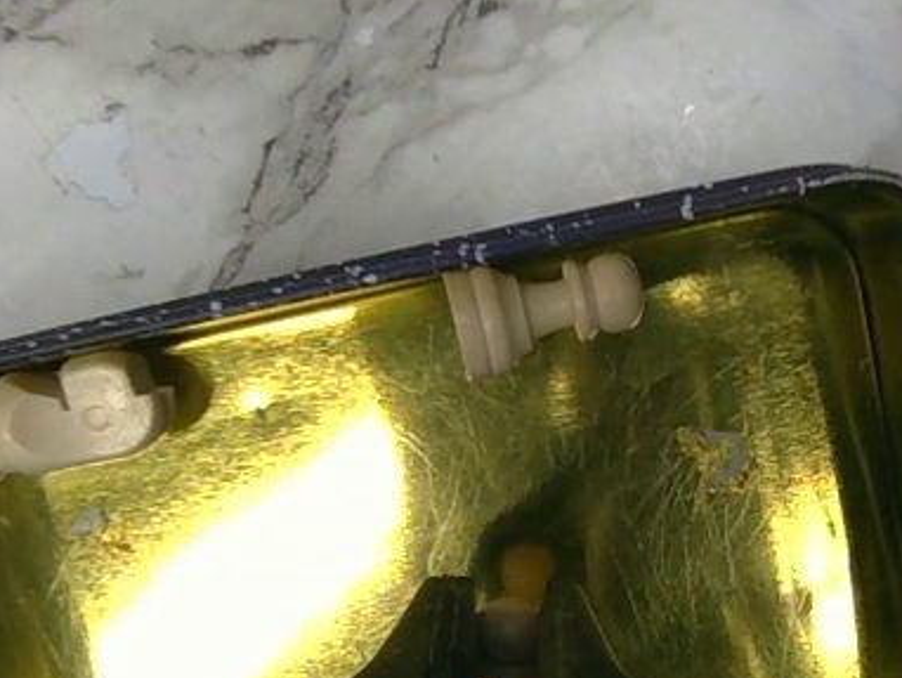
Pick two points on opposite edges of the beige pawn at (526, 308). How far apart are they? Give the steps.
Actual size ≈ 2.7 cm
Edge pixels: (457, 326), (638, 281)
Size in pixels = √((638 − 457)² + (326 − 281)²) = 187 px
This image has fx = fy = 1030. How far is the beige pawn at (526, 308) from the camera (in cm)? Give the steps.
Depth = focal length × actual size ÷ size in pixels = 1030 × 2.7 ÷ 187 = 14.9 cm
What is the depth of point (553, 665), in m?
0.11
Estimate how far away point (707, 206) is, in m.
0.11
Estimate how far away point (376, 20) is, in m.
0.16
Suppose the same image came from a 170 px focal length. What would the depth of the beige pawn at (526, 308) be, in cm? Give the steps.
Depth = focal length × actual size ÷ size in pixels = 170 × 2.7 ÷ 187 = 2.5 cm
